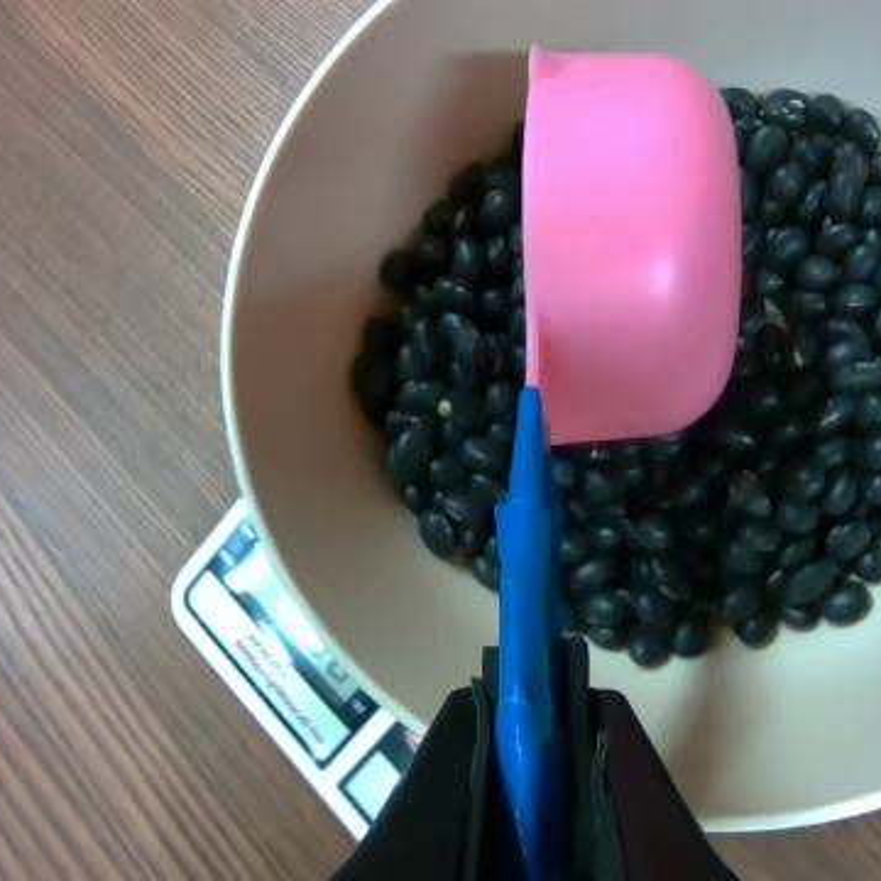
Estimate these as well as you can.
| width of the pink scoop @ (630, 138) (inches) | 1.4 |
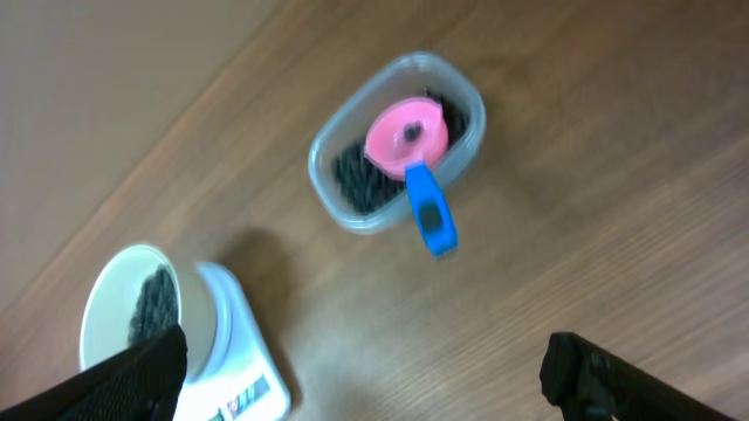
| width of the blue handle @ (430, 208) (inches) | 1.0 |
